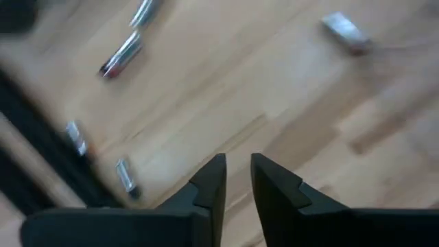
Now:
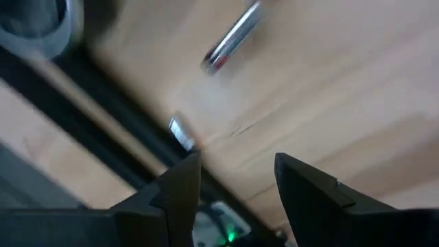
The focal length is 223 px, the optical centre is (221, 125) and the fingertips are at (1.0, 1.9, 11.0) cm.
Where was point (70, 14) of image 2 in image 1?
out of view
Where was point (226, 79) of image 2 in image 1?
[117, 87]
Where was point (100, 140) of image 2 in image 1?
out of view
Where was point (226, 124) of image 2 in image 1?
[117, 130]
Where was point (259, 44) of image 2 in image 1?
[142, 62]
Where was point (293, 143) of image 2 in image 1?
[174, 148]
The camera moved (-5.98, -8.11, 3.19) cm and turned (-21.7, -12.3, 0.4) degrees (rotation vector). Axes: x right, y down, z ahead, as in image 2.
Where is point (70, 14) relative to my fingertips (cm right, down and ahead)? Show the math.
Same point in image 1: out of view, so can't triangulate
Estimated depth ≈ 12.1 cm
Right of the camera = (x − centre x) × depth ÷ focal length = (70 − 221) × 12.1 ÷ 223 = -8.2 cm
Down from the camera = (y − centre y) × depth ÷ focal length = (14 − 125) × 12.1 ÷ 223 = -6.0 cm
From the fingertips = (right, down, depth) − fingertips = (-8.2, -6.0, 12.1) − (1.0, 1.9, 11.0) = (-9.2, -7.9, 1.1) cm
Would closing now pinch that exact spot? no
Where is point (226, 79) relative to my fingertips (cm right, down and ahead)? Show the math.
Same point in image 1: (117, 87)
Lens distortion: small
Without the rotation = (117, 87) rotated by (21.7, 12.3, -0.4) degrees = (160, -3)
Disparity in y = -3 − 79 = -82 px
Pixels from centre = -3 − 125 = -128 px
Depth = (focal length × move down − pixels from centre × move ahead) ÷ disparity = (223 × (-8.11) − (-128) × 3.19) ÷ (-82) = (-1808.53 − (-408.32)) ÷ (-82) = -1400.21 ÷ (-82) = 17.1 cm
Right of the camera = (x − centre x) × depth ÷ focal length = (226 − 221) × 17.1 ÷ 223 = 0.4 cm
Down from the camera = (y − centre y) × depth ÷ focal length = (79 − 125) × 17.1 ÷ 223 = -3.5 cm
From the fingertips = (right, down, depth) − fingertips = (0.4, -3.5, 17.1) − (1.0, 1.9, 11.0) = (-0.6, -5.4, 6.1) cm
Would closing now pinch that exact spot? no
